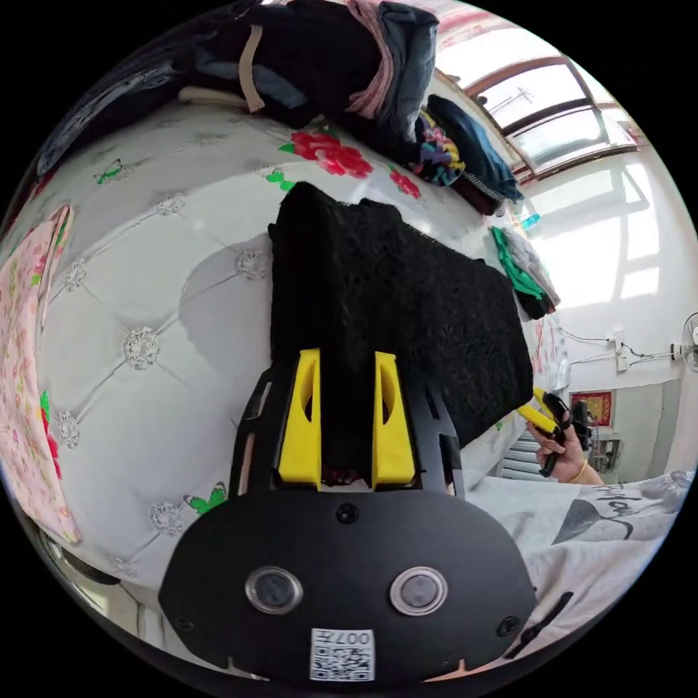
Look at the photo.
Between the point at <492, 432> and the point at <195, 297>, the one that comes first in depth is the point at <195, 297>.
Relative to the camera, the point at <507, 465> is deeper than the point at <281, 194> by 1.634 m.
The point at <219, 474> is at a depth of 0.142 m.
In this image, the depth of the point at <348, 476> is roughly 0.193 m.
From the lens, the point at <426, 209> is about 0.382 m away.
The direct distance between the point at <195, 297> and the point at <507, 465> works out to 3.006 m.
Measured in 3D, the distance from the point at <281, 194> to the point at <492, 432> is 0.580 m.
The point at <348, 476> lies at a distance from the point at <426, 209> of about 0.530 m.
